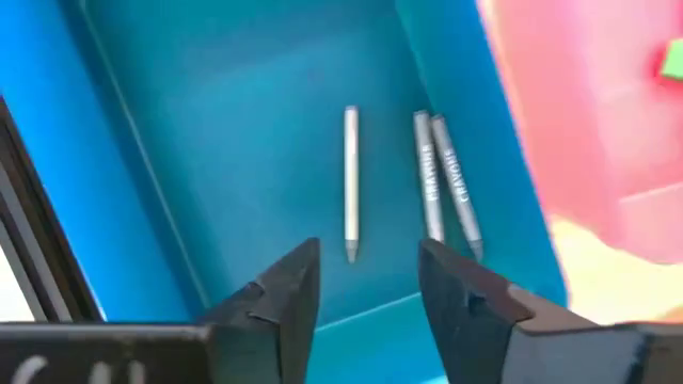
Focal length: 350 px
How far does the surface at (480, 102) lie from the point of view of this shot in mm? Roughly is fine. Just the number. 155
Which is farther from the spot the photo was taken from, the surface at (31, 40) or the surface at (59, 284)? surface at (59, 284)
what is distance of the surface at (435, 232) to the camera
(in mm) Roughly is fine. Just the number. 203
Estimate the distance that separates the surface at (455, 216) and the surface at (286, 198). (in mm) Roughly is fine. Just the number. 101
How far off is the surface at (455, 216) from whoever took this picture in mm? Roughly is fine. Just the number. 207
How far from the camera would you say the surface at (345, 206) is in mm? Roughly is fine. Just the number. 205
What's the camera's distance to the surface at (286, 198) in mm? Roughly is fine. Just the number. 205
